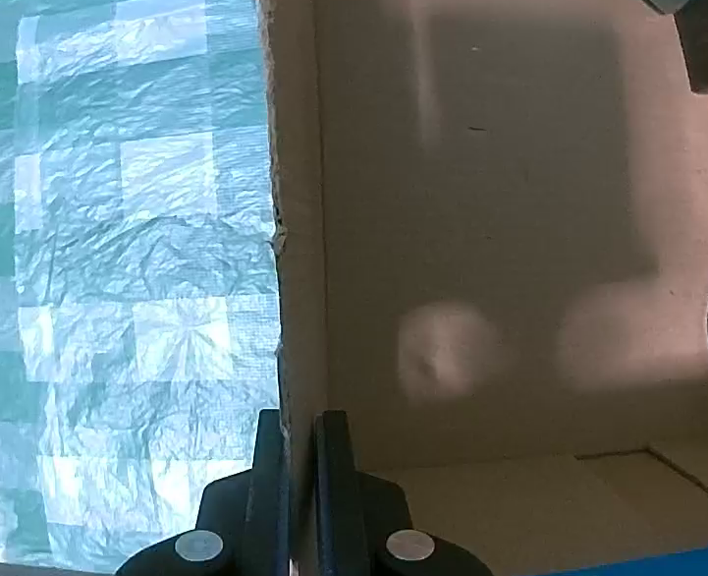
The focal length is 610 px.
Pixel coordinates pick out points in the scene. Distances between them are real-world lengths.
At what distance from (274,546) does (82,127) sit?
0.18 meters

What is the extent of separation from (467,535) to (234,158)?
143 millimetres

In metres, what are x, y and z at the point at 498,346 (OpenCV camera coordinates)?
(0.051, 0.021, 0.208)

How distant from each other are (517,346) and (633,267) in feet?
0.18

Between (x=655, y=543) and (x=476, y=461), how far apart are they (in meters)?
0.08

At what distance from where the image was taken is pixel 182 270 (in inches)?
8.05

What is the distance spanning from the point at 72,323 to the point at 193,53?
109mm

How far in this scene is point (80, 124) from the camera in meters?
0.20

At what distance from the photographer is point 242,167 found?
0.666ft

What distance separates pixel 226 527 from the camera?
0.287ft

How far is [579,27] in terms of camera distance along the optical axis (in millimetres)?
201

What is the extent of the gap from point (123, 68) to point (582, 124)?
0.559ft

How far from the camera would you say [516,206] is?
20.5 cm

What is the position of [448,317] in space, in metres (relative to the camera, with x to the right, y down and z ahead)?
(0.033, 0.010, 0.207)

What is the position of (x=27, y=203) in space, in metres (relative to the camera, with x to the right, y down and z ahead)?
(-0.123, -0.031, 0.202)

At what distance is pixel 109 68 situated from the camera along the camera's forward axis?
0.20 m

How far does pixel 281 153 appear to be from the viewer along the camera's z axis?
104mm

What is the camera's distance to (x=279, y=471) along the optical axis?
0.10 m
